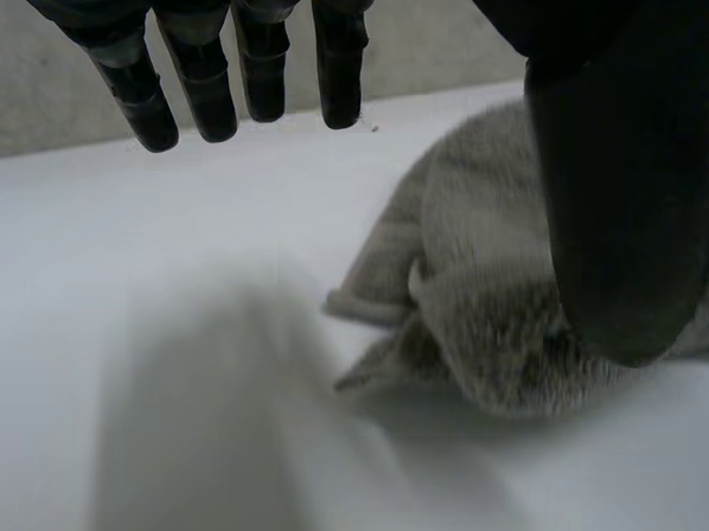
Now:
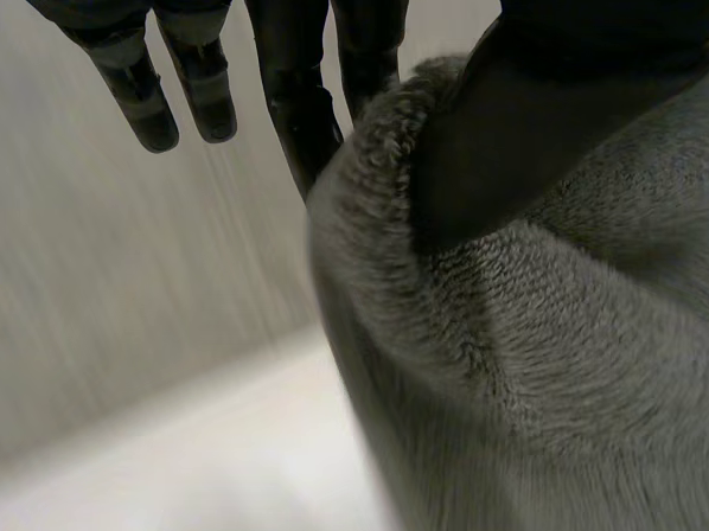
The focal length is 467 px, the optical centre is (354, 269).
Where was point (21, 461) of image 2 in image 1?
out of view
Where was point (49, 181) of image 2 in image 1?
out of view
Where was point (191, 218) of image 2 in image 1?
out of view
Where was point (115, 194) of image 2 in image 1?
out of view
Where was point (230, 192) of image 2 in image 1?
out of view
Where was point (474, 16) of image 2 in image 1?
out of view
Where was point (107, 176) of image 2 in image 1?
out of view
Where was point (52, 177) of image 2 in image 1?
out of view
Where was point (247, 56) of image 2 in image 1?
out of view
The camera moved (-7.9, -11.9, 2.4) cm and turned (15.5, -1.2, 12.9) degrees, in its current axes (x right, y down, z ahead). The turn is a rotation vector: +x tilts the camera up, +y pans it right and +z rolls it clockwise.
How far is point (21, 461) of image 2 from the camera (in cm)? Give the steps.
Same point in image 1: out of view, so can't triangulate
Depth by eye ≈ 52.3 cm
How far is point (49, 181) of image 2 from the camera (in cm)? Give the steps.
Same point in image 1: out of view, so can't triangulate
Depth by eye ≈ 50.9 cm
